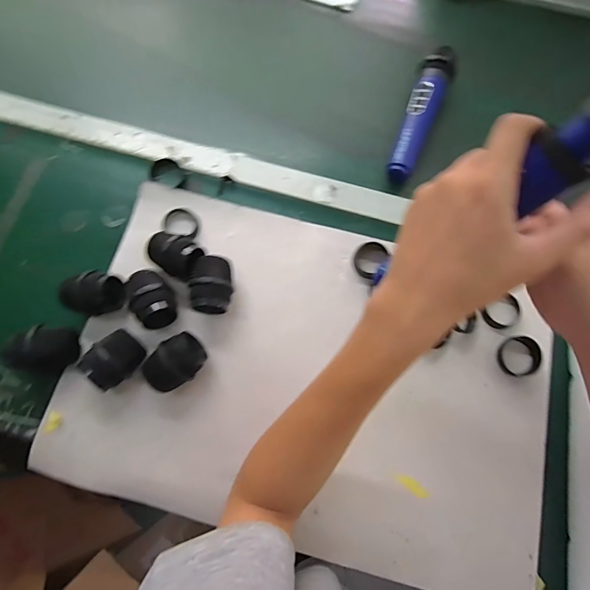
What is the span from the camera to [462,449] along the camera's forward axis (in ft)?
1.25

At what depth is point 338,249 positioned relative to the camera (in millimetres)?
443

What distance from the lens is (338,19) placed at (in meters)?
0.58

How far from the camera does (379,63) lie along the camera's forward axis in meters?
0.55

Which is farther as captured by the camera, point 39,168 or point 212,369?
point 39,168

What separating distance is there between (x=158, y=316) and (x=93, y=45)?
0.58 m

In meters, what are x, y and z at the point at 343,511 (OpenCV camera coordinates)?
(0.048, 0.216, 0.368)

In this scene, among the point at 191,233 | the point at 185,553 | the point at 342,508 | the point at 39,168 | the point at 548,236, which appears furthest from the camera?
the point at 39,168

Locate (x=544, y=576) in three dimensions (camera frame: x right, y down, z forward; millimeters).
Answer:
(240, 270, 348)

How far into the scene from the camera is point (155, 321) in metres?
0.40

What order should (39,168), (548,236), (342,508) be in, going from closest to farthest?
(548,236) < (342,508) < (39,168)

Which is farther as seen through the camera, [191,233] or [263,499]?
[191,233]

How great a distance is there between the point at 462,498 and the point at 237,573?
0.25m

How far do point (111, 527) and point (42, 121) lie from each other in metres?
0.78

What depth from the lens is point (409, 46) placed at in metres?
0.54

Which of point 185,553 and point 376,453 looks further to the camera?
point 376,453

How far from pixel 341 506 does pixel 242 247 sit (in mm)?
301

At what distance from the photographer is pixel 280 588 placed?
0.24 meters

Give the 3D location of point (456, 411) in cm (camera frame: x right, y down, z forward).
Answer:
(17.4, 12.5, 39.1)

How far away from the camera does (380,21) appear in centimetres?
57.2

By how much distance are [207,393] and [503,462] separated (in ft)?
1.03

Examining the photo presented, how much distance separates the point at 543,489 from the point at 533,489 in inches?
0.43

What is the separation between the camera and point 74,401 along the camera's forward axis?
400mm
